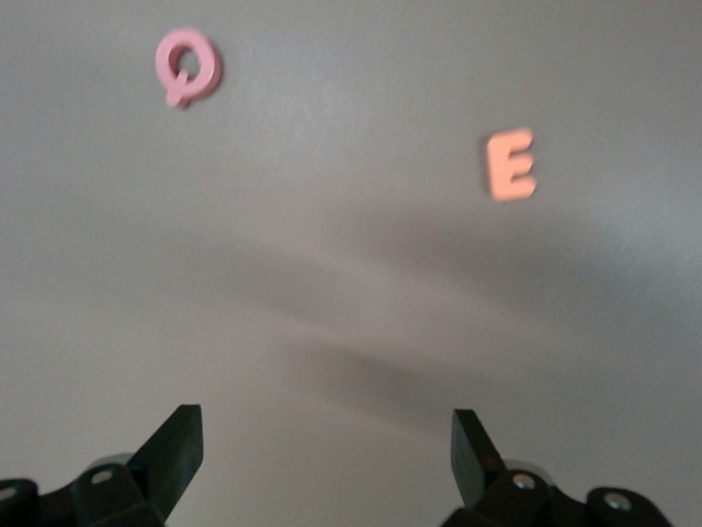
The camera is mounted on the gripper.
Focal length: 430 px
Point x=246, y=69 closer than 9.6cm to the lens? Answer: no
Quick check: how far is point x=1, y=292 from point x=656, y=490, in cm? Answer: 41.9cm
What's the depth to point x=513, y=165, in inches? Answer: Maybe 8.3in.
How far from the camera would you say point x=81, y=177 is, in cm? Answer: It's roughly 24.9cm from the lens.
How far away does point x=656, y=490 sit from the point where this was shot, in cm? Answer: Point x=656, y=490 sits about 24.5cm away.
